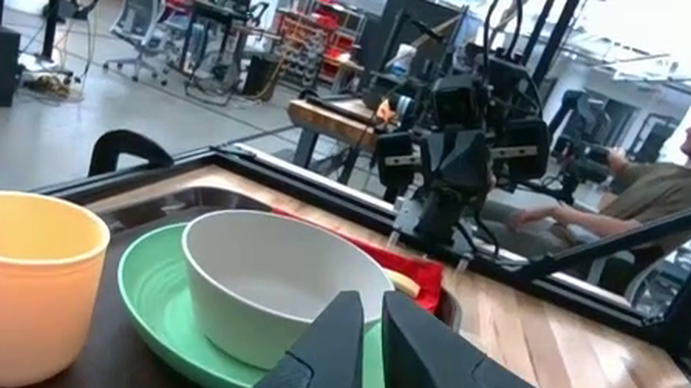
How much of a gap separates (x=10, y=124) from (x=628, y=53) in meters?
4.771

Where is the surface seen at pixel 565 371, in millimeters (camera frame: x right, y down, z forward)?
(245, 199, 551)

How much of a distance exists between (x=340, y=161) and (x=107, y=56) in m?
3.692

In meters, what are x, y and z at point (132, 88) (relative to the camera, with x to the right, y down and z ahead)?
(-1.874, -0.917, 4.400)

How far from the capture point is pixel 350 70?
4.570 m

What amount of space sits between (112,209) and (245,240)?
0.158 meters

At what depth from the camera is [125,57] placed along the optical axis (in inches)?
202.69

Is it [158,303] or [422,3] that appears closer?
[158,303]

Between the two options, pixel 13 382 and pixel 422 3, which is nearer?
pixel 13 382

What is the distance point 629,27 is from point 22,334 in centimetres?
509.0

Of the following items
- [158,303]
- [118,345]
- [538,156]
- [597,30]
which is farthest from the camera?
[597,30]

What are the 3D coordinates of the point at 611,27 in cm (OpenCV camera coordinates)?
(226.7, -141.9, 443.1)

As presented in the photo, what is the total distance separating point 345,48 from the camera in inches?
192.75

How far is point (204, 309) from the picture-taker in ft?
1.150

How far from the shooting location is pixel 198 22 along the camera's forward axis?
517.5 centimetres

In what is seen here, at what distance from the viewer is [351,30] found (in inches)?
191.72

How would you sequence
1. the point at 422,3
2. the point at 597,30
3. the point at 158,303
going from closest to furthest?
the point at 158,303 → the point at 422,3 → the point at 597,30

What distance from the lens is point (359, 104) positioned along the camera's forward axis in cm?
227.7

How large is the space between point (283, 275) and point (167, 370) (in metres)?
0.157

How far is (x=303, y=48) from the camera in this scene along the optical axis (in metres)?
5.012

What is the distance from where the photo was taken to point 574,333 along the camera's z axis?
2.198ft

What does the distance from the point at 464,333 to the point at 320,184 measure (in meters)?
0.402

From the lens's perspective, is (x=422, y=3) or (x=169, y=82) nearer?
(x=422, y=3)
